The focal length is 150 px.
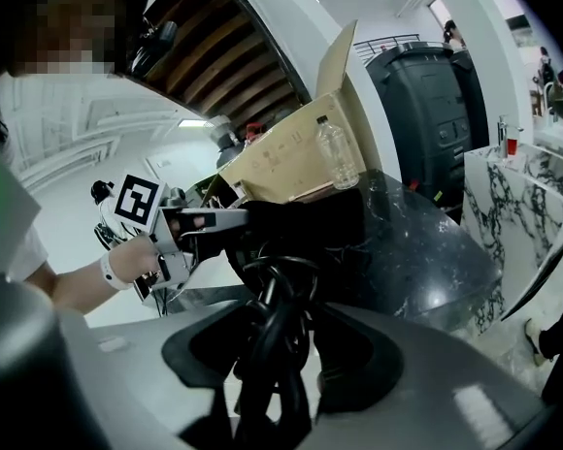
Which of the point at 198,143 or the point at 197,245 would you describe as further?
the point at 198,143

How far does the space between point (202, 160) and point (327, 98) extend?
11.586 feet

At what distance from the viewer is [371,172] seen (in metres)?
0.447

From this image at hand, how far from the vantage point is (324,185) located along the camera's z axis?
52.8cm

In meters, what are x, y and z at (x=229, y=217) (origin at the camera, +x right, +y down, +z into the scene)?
(-0.072, -0.010, 0.196)

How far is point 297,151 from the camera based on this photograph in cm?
47.0

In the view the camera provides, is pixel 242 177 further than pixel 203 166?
No

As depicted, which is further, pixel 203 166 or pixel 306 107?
pixel 203 166

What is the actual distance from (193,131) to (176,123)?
764 mm

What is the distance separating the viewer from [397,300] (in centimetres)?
12.8

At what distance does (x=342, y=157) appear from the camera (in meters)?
0.395

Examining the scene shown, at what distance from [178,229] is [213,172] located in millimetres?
3627

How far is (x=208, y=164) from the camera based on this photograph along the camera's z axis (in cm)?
315.4

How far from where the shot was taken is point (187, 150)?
2751 mm

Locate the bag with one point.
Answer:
(301,223)

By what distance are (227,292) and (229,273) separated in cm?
7.8

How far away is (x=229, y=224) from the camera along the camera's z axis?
0.198 m

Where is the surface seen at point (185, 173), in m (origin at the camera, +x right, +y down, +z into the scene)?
(-1.955, -1.076, 2.610)
